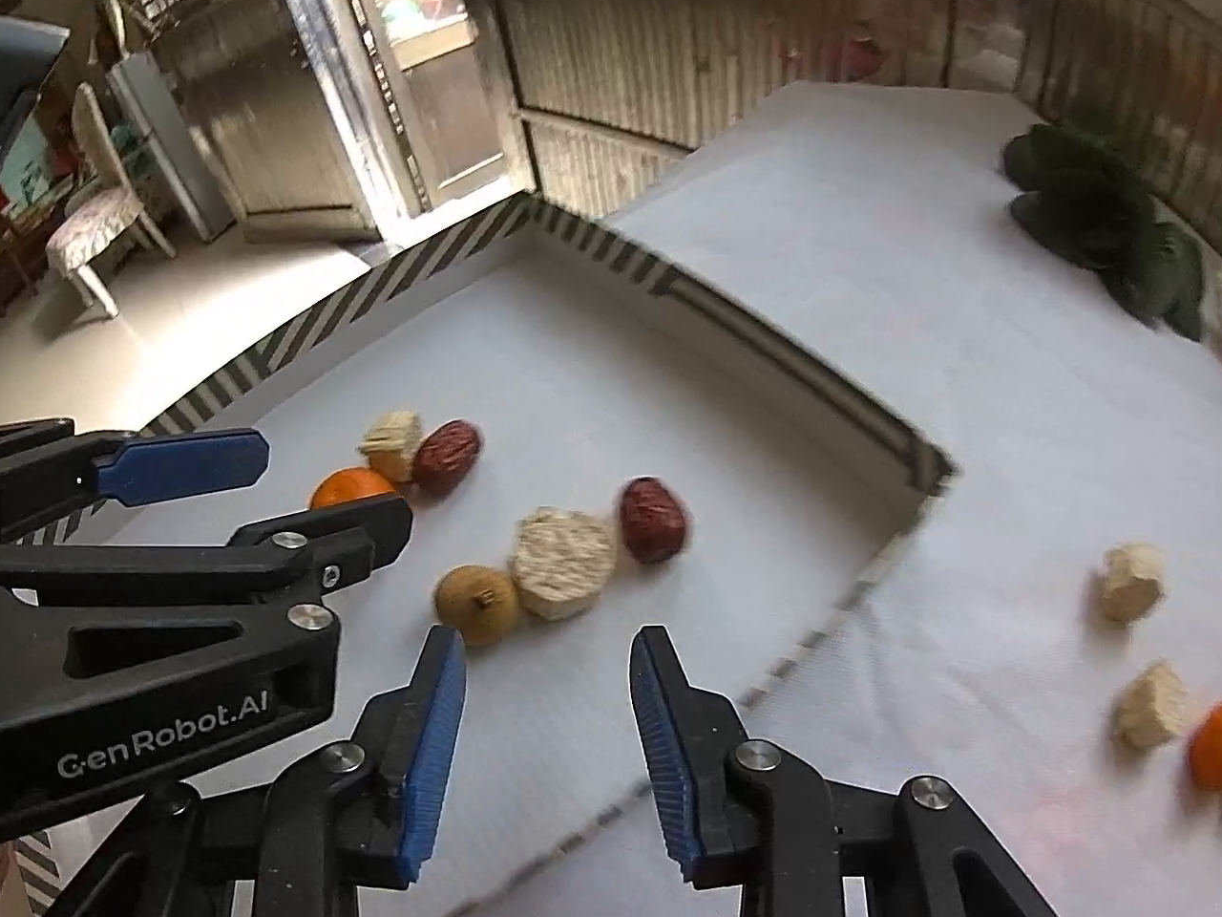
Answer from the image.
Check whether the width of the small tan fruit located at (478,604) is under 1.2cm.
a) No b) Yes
a
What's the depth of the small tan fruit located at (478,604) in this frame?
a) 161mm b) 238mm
a
